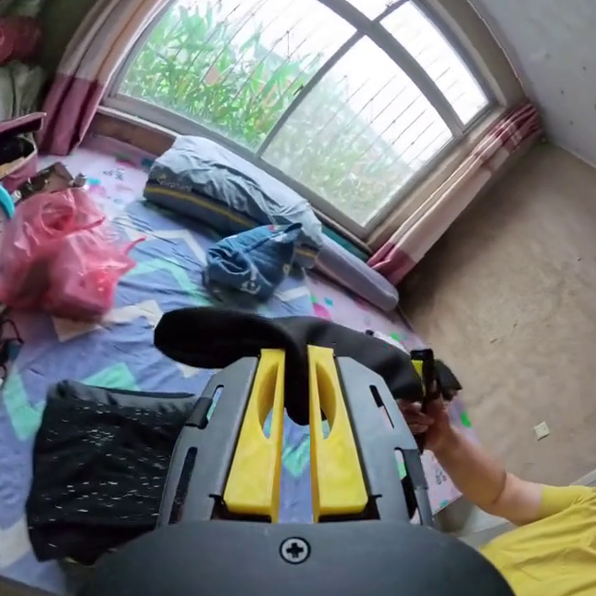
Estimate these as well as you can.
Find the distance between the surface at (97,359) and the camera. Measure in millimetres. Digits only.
438
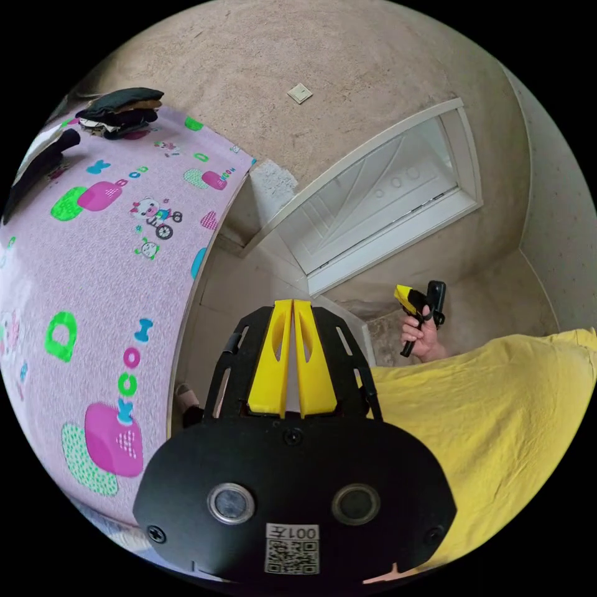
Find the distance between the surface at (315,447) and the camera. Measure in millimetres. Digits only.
43
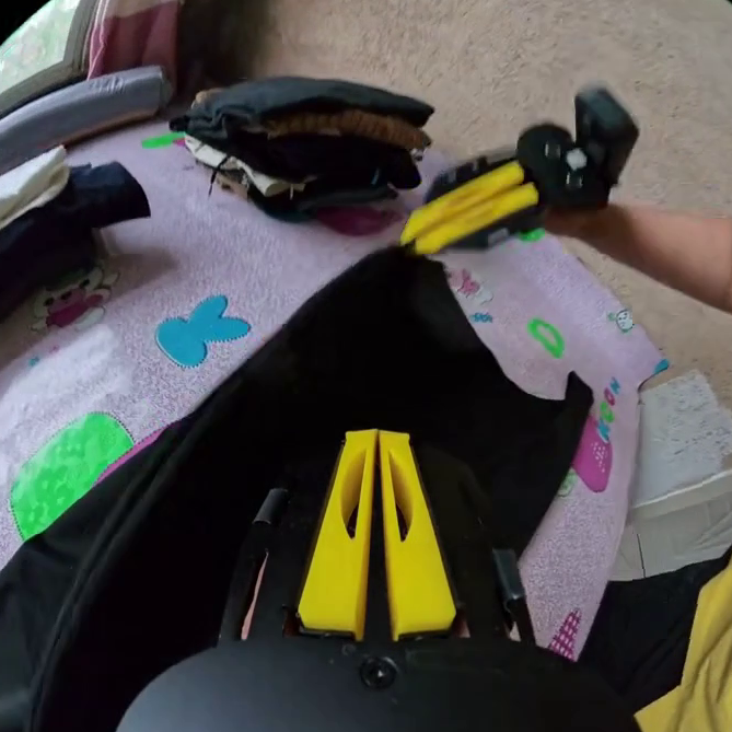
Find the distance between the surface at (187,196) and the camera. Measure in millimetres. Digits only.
386
